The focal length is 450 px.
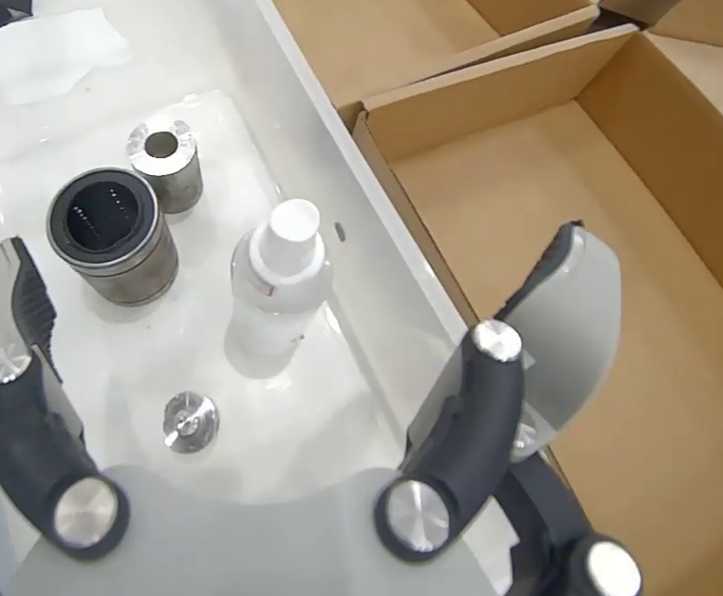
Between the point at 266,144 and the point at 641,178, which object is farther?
the point at 641,178

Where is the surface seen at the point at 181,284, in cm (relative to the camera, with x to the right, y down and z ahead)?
(-10.5, -0.6, 24.8)

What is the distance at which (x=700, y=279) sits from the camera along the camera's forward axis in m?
0.32

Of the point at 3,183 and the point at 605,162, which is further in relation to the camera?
the point at 605,162

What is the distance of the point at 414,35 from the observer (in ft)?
1.09

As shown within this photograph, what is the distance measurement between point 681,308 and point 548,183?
11.1cm

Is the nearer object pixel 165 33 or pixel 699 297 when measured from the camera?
pixel 165 33

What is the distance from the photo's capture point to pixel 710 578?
0.27m

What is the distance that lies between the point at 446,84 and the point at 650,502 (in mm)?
248

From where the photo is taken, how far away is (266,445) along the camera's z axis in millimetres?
239

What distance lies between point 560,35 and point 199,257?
0.27 meters

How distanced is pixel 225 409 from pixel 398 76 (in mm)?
257

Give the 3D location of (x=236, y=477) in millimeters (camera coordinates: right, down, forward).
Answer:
(-64, 89, 232)

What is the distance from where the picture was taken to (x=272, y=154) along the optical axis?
279 millimetres

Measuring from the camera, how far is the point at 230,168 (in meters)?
0.27

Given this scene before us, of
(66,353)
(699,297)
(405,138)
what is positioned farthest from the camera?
(699,297)

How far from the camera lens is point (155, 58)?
236mm

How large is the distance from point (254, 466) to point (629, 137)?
1.071ft

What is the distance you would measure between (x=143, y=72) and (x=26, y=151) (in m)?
0.10

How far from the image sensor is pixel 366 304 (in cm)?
23.7

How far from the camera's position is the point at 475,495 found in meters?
0.08

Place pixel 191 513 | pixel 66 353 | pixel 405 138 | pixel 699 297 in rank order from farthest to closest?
pixel 699 297, pixel 405 138, pixel 66 353, pixel 191 513

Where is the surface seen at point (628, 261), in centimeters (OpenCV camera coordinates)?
(16.9, -2.4, 31.5)
